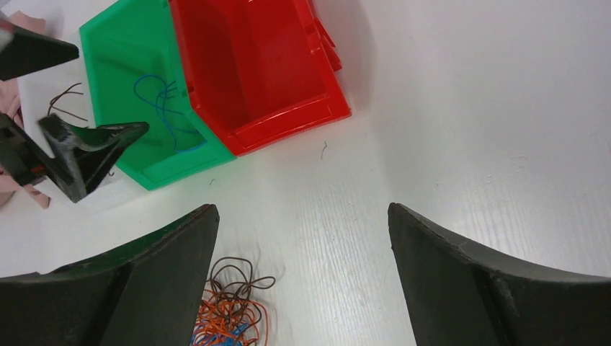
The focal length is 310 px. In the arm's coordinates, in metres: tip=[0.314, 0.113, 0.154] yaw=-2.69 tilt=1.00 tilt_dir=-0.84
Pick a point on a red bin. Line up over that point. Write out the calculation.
Red bin: pixel (261, 63)
Spot straight below the gripper: (365, 200)
Error right in the image ≈ -0.106 m
Error up in the image ≈ 0.143 m
Image right, in the arm's axes = (cos(yaw), sin(yaw)) = (cos(-2.69), sin(-2.69)) = (-0.900, -0.436)
Image up, in the arm's axes = (-sin(yaw), cos(yaw)) = (0.436, -0.900)
Move = error right × image right + error up × image up = -0.106 × (-0.900, -0.436) + 0.143 × (0.436, -0.900) = (0.158, -0.082) m
Target = tip + move = (0.314, 0.113) + (0.158, -0.082) = (0.472, 0.031) m
Distance to move = √(0.158² + (-0.082)²) = 0.178 m
Lined up before moving (within 0.02 m)? 0.178 ≥ 0.02, so no
